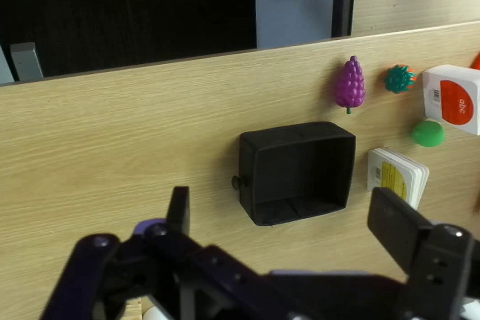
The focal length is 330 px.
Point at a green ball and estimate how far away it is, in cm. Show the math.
Location: (428, 135)
Edge pixels: (427, 120), (427, 146)
Span in pixels = 146 - 120 = 26 px
Real span ≈ 4.7 cm
Depth = focal length · real span / span in pixels = 330 · 4.7 / 26 = 59.7 cm
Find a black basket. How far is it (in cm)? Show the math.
Location: (291, 182)
Edge pixels: (232, 182), (353, 163)
Span in pixels = √((353 - 232)² + (182 - 163)²) = 122 px
Real span ≈ 19.8 cm
Depth = focal length · real span / span in pixels = 330 · 19.8 / 122 = 53.6 cm
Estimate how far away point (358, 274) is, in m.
0.097
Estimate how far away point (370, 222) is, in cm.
16.1
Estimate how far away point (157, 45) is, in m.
1.215
